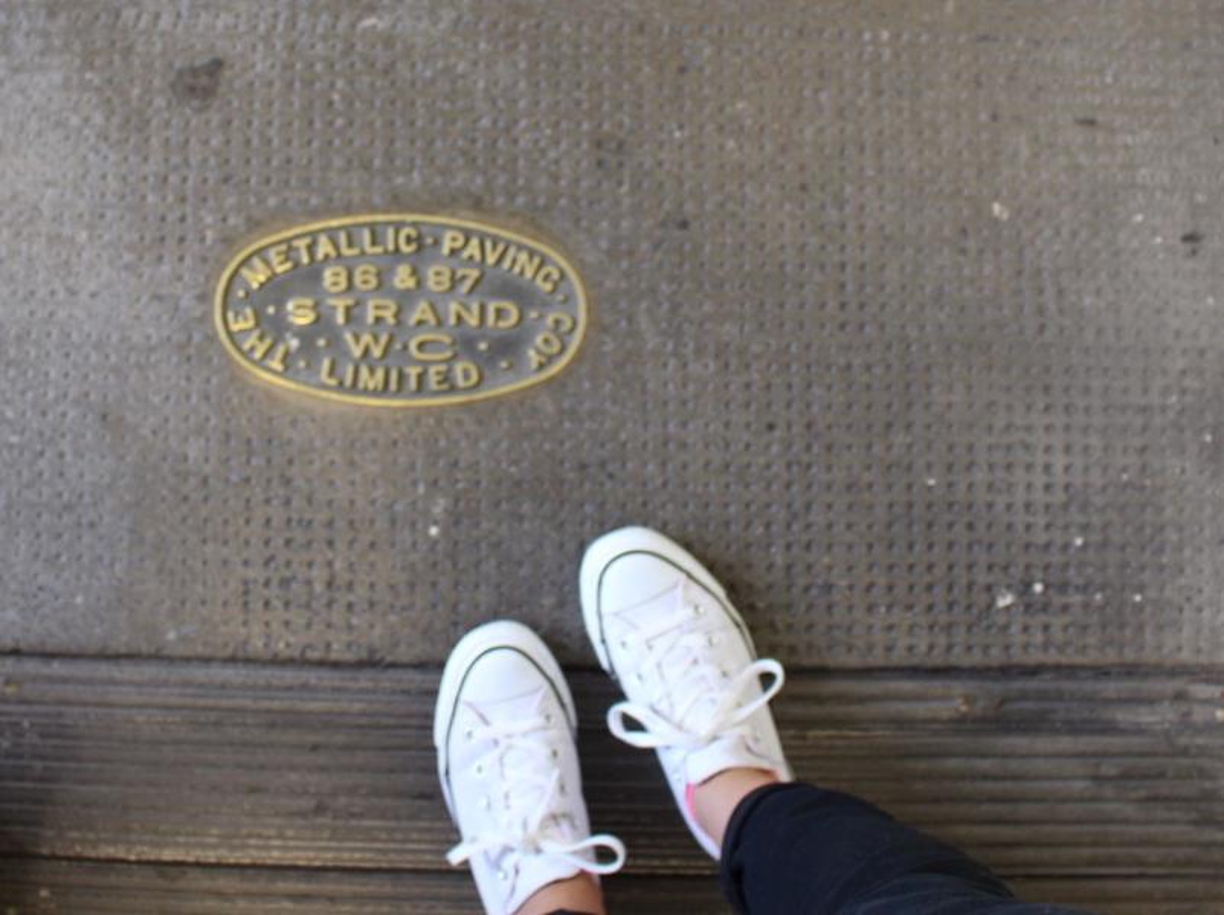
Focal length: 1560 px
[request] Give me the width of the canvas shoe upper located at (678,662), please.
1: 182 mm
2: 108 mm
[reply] 2
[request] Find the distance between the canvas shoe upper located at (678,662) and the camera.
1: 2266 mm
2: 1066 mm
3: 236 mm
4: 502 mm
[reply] 2
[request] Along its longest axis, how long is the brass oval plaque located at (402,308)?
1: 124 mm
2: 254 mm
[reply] 2
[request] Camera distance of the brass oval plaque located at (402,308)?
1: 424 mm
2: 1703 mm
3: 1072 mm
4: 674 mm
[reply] 3
